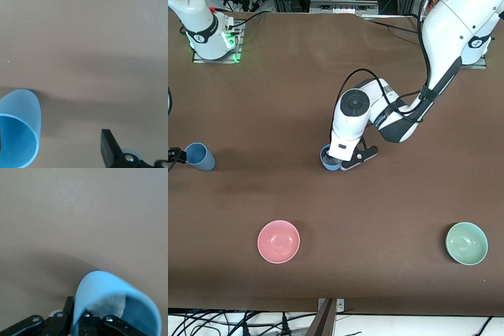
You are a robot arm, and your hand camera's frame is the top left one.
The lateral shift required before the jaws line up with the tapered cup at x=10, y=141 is 65 mm to the left.
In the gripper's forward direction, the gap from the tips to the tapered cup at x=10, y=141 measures 74 mm.
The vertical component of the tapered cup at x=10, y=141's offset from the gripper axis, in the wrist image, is 50 mm down.
